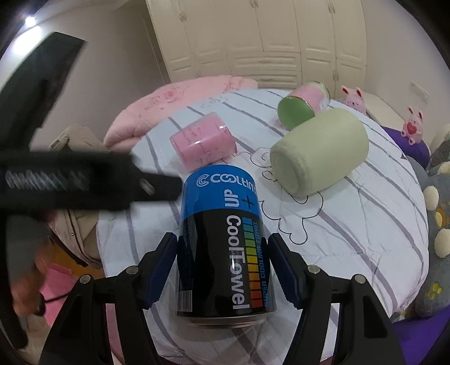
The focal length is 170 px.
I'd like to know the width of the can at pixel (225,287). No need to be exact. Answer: The physical width of the can at pixel (225,287) comes out to 2 inches.
